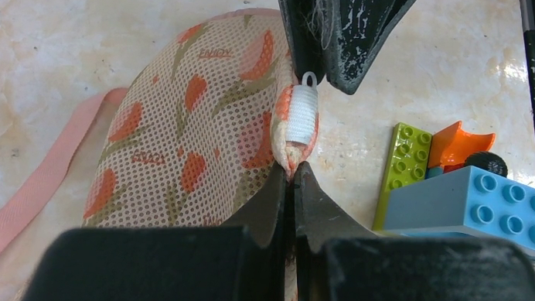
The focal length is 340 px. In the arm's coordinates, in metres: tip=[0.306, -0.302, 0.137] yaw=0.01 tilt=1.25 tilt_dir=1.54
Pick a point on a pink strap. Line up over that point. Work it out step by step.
Pink strap: at (8, 222)
Where the gripper would land: (293, 169)
Error right in the picture ~ -0.181 m
Error up in the picture ~ -0.015 m
Picture right, in the arm's axes = (cos(yaw), sin(yaw)) = (cos(0.01), sin(0.01)) = (1.000, 0.010)
Picture up, in the arm's axes = (-sin(yaw), cos(yaw)) = (-0.010, 1.000)
Move = error right * picture right + error up * picture up = -0.181 * (1.000, 0.010) + (-0.015) * (-0.010, 1.000) = (-0.181, -0.017) m
Target = tip + move = (0.306, -0.302) + (-0.181, -0.017) = (0.125, -0.319) m
Length of the move = sqrt((-0.181)**2 + (-0.017)**2) = 0.182 m
Lined up before the move (within 0.02 m)? 0.182 >= 0.02, so no
